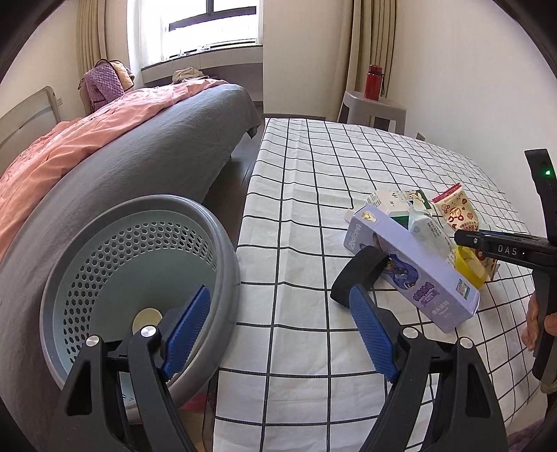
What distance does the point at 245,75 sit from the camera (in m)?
1.783

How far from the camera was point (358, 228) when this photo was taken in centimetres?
19.2

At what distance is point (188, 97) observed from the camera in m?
0.648

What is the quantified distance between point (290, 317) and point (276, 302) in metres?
0.018

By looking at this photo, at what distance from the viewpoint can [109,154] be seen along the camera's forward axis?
0.330m

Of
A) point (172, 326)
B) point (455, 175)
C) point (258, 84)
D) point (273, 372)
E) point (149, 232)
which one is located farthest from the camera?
point (258, 84)

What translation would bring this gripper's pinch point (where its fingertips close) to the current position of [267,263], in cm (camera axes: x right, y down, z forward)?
(-1.1, -1.1, 6.6)

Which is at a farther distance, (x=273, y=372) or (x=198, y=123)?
(x=198, y=123)

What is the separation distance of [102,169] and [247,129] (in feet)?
2.863

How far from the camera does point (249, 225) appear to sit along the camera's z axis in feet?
0.737

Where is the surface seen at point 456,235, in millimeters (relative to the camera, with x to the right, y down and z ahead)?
(203, -2, 184)

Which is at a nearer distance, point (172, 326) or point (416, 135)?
point (172, 326)

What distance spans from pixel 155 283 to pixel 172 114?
49.4cm

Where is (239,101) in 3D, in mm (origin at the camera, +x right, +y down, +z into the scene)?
(-186, -632, 839)

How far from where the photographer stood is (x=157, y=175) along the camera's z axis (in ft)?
1.345

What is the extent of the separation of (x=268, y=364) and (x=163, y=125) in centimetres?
58.2

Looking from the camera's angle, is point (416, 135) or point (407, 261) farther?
point (416, 135)

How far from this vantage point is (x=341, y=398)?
119 millimetres

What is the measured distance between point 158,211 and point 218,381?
21.9 centimetres

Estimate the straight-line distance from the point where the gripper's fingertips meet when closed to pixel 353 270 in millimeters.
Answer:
62

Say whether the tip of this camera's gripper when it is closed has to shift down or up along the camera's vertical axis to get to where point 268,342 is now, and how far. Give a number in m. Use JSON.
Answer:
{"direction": "down", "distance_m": 0.044}

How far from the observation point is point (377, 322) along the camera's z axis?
0.080m

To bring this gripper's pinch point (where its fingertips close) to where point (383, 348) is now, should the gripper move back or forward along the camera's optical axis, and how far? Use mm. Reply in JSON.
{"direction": "back", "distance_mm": 61}

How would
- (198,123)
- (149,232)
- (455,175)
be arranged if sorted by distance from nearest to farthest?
1. (149,232)
2. (455,175)
3. (198,123)

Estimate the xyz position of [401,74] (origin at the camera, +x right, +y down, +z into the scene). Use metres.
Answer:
(0.893, -1.185, 1.025)

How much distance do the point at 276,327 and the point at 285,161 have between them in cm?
25.8

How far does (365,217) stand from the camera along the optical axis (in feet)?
0.616
